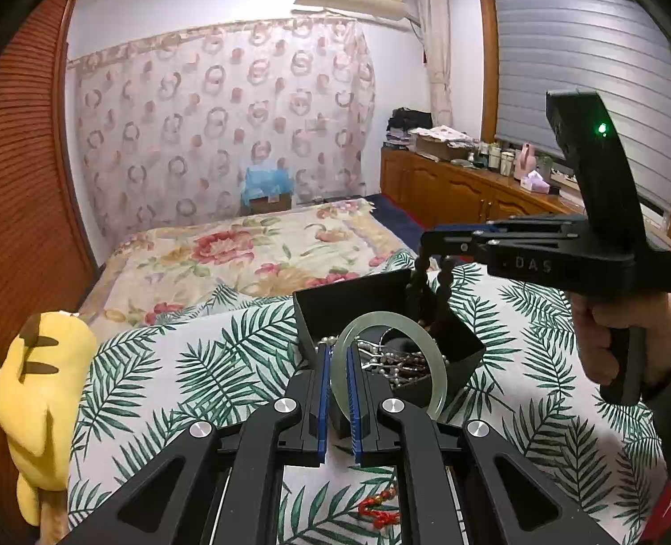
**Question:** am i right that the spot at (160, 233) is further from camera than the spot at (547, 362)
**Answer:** Yep

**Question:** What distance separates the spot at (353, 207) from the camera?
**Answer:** ~141.4 cm

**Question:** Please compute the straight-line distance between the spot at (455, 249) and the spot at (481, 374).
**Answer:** ~14.6 cm

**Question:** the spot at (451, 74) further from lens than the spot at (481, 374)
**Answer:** Yep

